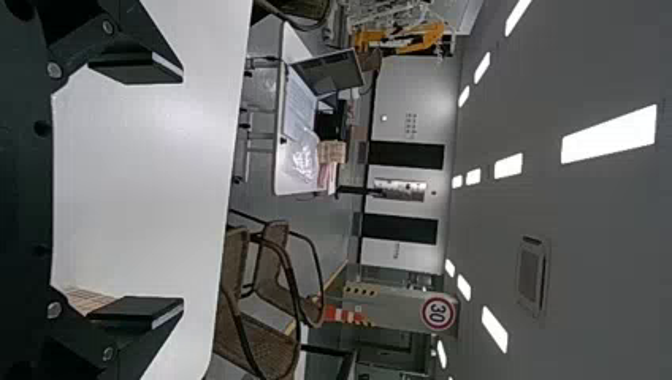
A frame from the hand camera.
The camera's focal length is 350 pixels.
**Find the distance between the surface at (119, 192) and the camera.
[1] 0.40 m [2] 0.69 m**
1

**I need to know if the surface at (281, 178) is closer than 0.58 m to the camera.
[1] No [2] Yes**
1

**What's the as-the-crow-flies distance from the surface at (385, 334) to the surface at (205, 293)?
[1] 22.99 m [2] 45.33 m [3] 5.92 m [4] 11.66 m**
4

**The surface at (617, 57) and the surface at (519, 250): distance?
[1] 2.52 m [2] 4.84 m**
1

**Does the surface at (385, 334) lie farther from the camera than the surface at (617, 57)?
[1] No [2] Yes**
2

**What's the camera's distance to the surface at (519, 250)?
[1] 4.43 m [2] 0.59 m [3] 2.27 m [4] 1.16 m**
1

